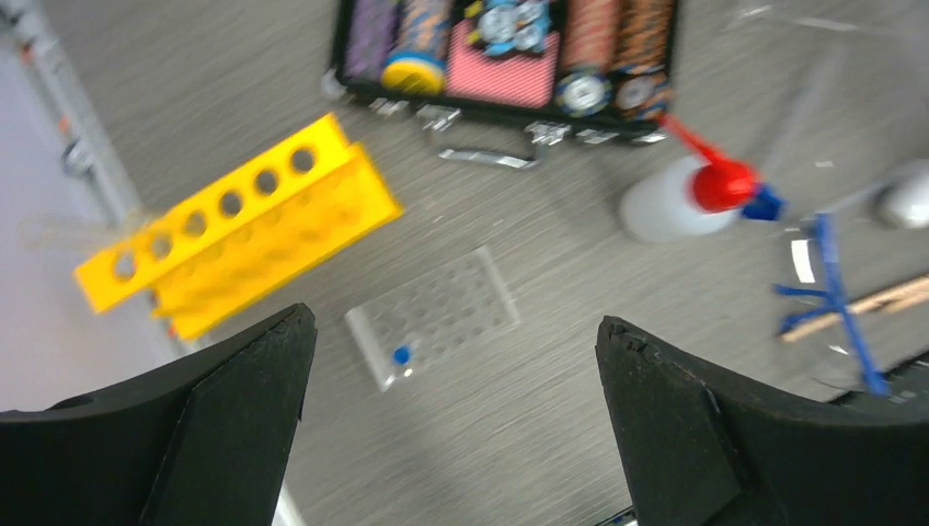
From the spot where the gripper fingertips meet, where is the red-capped white squeeze bottle? I want three numbers in meters, along the camera axes x forward, y left, z up. (0.181, -0.156, 0.061)
